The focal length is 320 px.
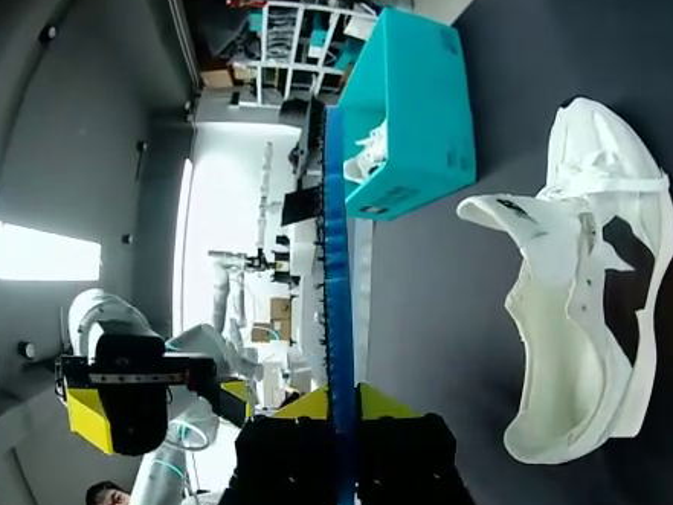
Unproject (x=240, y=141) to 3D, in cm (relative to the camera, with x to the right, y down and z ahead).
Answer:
(-153.0, -177.6, 473.1)

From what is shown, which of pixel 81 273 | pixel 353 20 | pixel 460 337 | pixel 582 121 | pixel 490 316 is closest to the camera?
pixel 582 121

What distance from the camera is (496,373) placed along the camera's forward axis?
342mm

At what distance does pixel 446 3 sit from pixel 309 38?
1929 millimetres

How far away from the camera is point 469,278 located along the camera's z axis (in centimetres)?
42.8

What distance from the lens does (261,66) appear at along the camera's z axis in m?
3.655

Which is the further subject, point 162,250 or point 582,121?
point 162,250

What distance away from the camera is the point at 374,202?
58.9 centimetres

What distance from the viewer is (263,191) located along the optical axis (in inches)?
160.73

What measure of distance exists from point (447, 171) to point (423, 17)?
11.56 inches

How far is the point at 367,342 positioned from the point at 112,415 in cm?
75.7

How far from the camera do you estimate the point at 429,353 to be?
1.720 feet

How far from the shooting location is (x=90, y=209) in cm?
308.3

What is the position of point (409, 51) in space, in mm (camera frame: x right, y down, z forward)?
(108, -308, 410)

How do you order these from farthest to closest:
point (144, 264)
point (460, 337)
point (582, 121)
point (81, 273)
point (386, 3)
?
point (144, 264)
point (386, 3)
point (81, 273)
point (460, 337)
point (582, 121)

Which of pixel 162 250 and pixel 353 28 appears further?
pixel 162 250

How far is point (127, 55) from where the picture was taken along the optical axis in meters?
2.893

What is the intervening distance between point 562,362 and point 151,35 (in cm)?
443.7

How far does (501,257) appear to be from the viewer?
0.360 meters

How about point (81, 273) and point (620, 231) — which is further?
point (81, 273)

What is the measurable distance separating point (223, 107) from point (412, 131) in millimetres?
5210

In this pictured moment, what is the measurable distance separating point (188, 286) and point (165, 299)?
1.417 ft

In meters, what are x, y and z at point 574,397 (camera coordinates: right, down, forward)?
(0.175, 0.105, 0.170)
